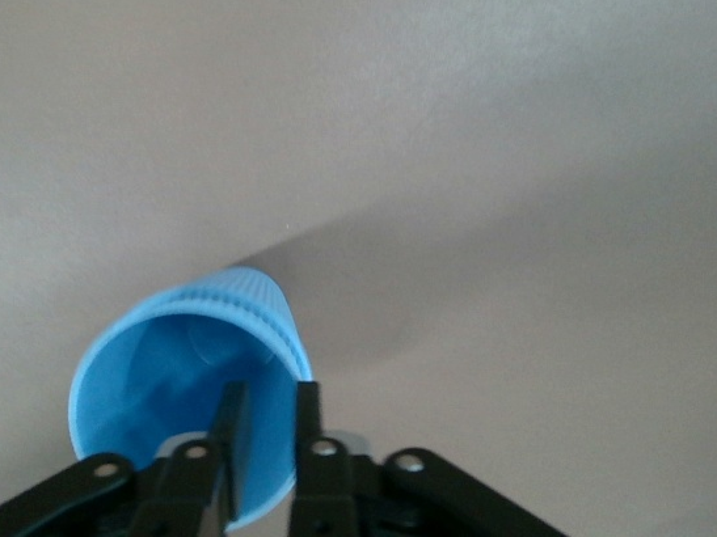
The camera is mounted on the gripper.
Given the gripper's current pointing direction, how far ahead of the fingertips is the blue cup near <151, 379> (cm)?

About 5.8 centimeters

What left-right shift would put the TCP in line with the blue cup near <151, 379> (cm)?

Left by 5.6 centimeters

